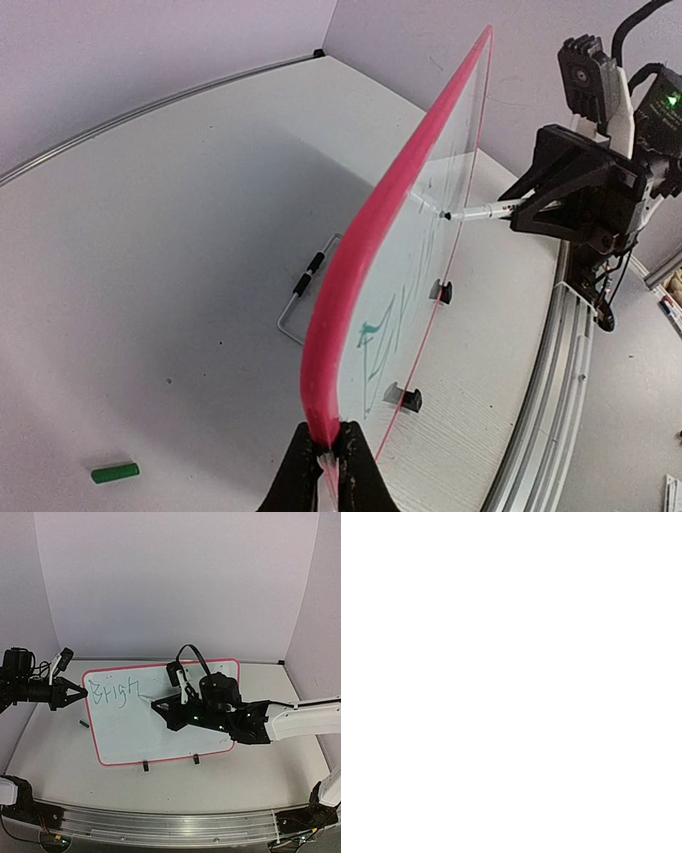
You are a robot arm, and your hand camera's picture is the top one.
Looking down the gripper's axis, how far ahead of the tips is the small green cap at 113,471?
It's 6.0 cm.
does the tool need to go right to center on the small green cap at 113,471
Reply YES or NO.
NO
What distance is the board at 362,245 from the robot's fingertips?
roughly 6.1 cm
